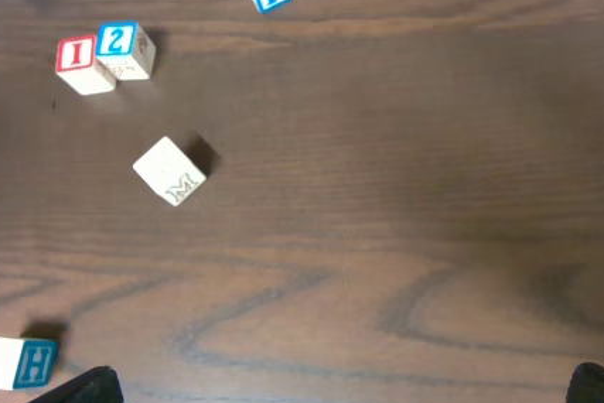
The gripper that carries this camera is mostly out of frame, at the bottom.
the block at 13,361 horizontal offset from tool tip	left 8.0 in
camera range to the block at 13,361	11.1 in
